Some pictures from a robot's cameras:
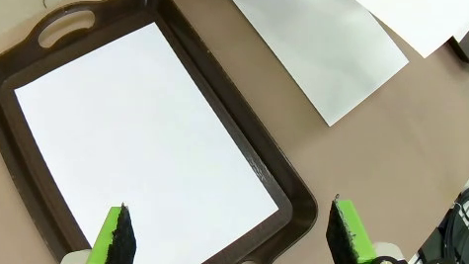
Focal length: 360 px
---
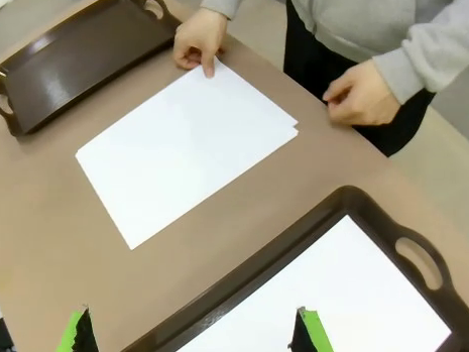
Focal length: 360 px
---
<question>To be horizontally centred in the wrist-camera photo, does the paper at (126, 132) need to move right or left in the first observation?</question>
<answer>right</answer>
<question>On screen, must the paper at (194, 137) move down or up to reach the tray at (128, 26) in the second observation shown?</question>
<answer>up</answer>
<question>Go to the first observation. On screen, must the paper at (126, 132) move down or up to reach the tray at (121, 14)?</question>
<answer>up</answer>
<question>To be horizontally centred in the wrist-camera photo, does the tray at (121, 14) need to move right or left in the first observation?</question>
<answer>right</answer>
